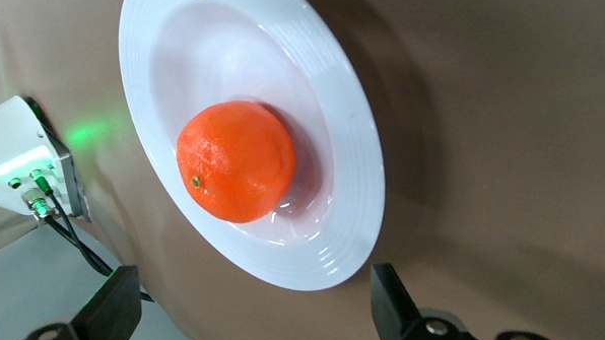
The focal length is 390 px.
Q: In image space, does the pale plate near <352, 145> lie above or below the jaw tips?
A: above
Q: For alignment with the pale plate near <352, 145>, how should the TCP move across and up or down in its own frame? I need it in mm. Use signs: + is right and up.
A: (43, 49)
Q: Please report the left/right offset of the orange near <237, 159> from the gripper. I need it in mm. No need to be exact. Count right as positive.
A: -14
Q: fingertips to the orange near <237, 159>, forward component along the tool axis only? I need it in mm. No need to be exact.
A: 58
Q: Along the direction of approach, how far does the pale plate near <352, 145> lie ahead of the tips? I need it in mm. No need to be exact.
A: 22
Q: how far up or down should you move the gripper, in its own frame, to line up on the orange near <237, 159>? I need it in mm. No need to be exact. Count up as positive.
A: 36
